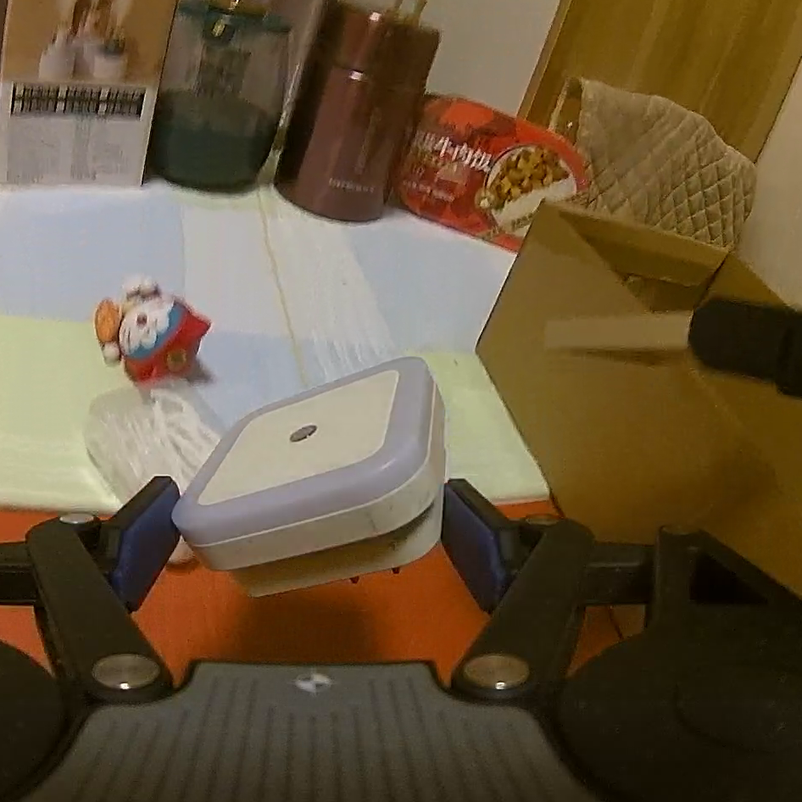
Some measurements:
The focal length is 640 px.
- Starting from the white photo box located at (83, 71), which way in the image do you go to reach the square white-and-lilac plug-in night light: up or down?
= down
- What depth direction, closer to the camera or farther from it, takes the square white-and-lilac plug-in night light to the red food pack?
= farther
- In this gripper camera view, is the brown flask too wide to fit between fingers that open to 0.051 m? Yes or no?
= Yes.
